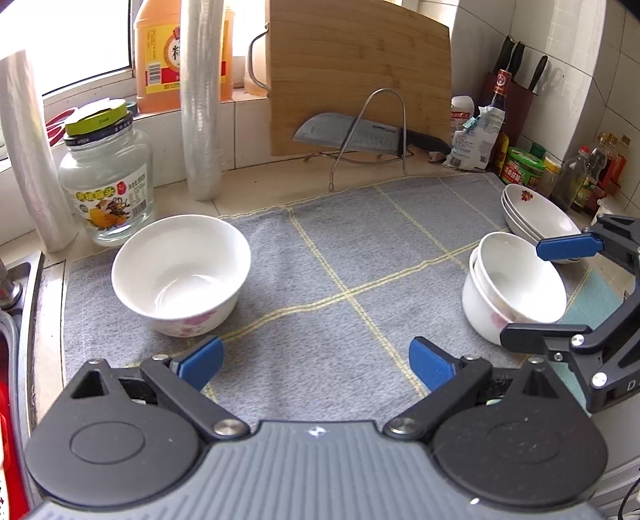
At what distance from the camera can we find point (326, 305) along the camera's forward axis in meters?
0.266

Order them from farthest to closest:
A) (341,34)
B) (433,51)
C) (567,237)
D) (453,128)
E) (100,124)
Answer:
1. (453,128)
2. (433,51)
3. (341,34)
4. (100,124)
5. (567,237)

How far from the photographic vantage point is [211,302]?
24.3 cm

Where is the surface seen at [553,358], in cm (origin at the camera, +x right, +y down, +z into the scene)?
(11.5, 4.4, 10.7)

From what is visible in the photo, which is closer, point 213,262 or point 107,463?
point 107,463

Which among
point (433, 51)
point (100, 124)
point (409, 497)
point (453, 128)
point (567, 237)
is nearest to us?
point (409, 497)

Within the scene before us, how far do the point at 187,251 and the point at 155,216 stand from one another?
124 mm

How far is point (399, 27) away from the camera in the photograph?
1.123 feet

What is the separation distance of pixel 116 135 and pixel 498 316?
0.387 meters

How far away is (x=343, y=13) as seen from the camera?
0.295 meters

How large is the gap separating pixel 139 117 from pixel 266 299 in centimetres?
29.0

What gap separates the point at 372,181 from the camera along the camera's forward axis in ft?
1.454

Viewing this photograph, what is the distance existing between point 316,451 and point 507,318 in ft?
0.729

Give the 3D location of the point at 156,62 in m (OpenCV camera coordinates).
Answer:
(-0.200, -0.258, 0.266)

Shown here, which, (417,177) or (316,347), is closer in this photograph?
(316,347)

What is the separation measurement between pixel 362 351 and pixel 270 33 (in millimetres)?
360

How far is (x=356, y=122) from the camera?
0.366 m

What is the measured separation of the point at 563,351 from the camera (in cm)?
10.1

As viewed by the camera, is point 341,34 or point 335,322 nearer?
point 335,322

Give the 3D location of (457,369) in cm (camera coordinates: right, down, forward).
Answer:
(4.9, 3.6, 9.4)

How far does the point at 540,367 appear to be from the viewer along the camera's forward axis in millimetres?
75

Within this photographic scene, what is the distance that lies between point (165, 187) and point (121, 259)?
0.214 metres

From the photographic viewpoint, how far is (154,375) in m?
0.080
